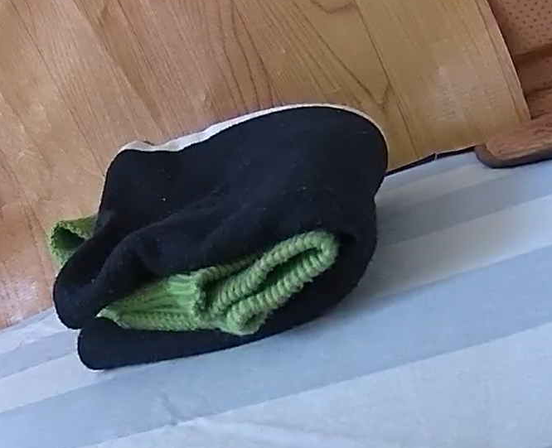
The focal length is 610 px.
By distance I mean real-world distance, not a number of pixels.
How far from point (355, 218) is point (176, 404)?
13.5 cm

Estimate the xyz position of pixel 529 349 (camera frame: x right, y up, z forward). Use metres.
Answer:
(0.099, -0.047, 0.219)

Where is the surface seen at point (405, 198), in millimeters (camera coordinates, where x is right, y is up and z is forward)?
(91, 19, 423)

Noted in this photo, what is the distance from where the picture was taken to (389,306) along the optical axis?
298 millimetres

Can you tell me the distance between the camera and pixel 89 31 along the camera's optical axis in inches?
20.67

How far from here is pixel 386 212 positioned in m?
0.41

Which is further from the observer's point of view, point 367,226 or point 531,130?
point 531,130

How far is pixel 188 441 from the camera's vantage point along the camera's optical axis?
27.0 centimetres

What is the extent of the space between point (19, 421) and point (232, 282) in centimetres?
21.4

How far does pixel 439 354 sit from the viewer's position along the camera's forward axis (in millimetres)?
245

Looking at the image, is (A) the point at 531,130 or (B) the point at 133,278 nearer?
(B) the point at 133,278

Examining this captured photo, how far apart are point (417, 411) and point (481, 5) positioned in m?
0.36

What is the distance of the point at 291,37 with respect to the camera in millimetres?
499

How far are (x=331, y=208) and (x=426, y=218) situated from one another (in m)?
0.12

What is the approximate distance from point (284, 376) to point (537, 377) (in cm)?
12.4

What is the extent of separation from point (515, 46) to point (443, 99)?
0.08 m

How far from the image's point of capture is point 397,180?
466 mm

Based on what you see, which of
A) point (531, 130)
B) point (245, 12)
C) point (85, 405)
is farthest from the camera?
point (245, 12)

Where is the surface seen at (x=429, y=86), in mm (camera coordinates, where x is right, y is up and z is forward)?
(124, 117, 483)

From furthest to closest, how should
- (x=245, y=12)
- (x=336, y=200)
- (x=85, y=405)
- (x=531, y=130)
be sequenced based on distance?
(x=245, y=12) > (x=531, y=130) > (x=85, y=405) > (x=336, y=200)

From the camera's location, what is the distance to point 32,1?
1.704 feet

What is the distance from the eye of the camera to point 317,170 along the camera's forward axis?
0.31m

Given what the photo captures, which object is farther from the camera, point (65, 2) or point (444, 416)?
point (65, 2)
